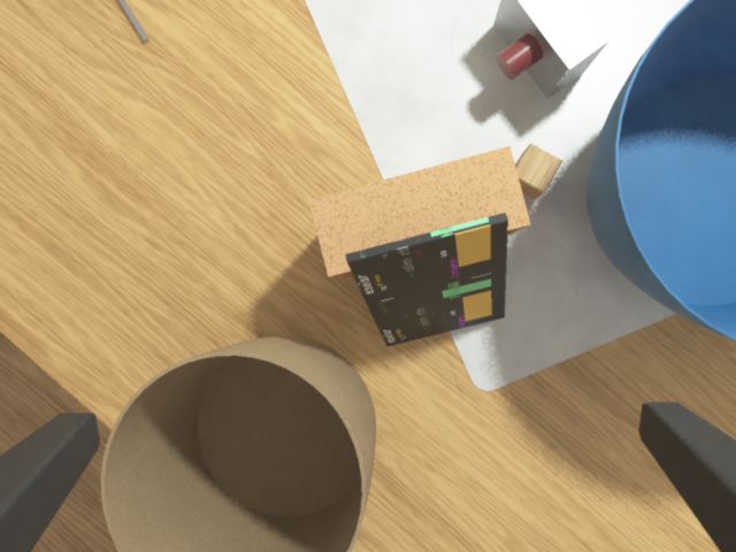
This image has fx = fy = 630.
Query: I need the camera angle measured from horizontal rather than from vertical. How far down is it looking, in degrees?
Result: 85°
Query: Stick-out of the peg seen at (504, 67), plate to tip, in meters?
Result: 0.022 m
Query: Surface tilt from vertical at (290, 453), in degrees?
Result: 90°
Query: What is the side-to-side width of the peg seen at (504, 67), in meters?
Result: 0.018 m
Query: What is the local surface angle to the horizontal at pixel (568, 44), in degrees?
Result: 0°
